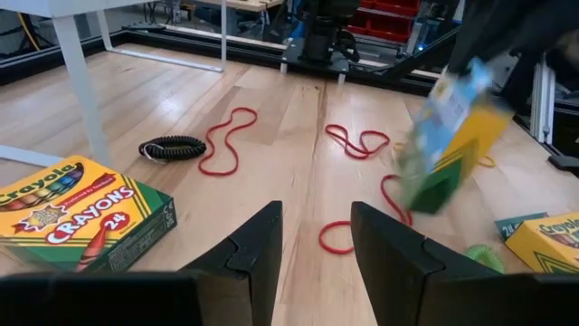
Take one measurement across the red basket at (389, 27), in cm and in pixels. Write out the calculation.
Actual size: about 50.1 cm
Edges: (368, 25), (410, 31)
Apparent size = sqrt((410 - 368)^2 + (31 - 25)^2) = 42 px
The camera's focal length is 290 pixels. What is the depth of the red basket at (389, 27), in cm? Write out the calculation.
Depth = focal length * actual size / apparent size = 290 * 50.1 / 42 = 345.9 cm
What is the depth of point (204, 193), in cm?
25.0
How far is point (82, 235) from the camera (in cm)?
16.7
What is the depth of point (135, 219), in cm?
18.2
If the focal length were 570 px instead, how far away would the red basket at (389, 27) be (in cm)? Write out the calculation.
Depth = focal length * actual size / apparent size = 570 * 50.1 / 42 = 679.9 cm
